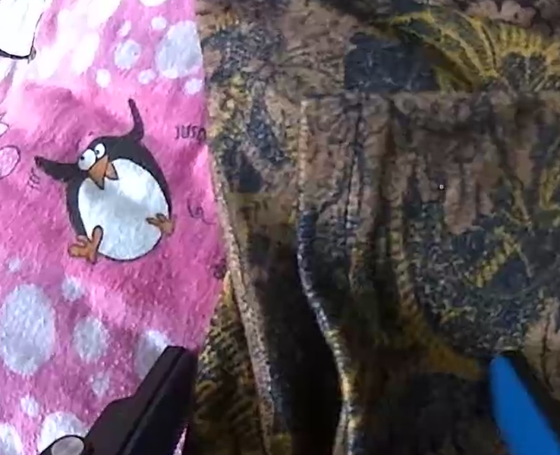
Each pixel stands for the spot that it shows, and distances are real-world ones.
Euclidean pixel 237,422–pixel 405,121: 0.081 m.
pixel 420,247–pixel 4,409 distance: 0.120 m.
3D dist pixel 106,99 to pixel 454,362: 0.138 m.
